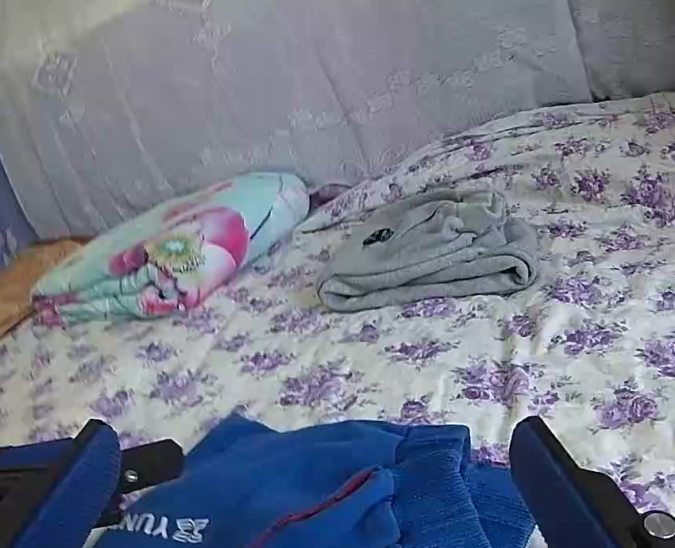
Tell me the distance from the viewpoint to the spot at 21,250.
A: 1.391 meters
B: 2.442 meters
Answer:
A
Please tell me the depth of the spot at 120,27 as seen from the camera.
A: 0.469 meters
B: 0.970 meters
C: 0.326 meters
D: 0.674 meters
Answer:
B
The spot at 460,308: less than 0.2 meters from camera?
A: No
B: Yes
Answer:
A
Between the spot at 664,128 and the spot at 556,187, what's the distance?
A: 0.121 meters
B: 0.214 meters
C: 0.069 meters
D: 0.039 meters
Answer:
B
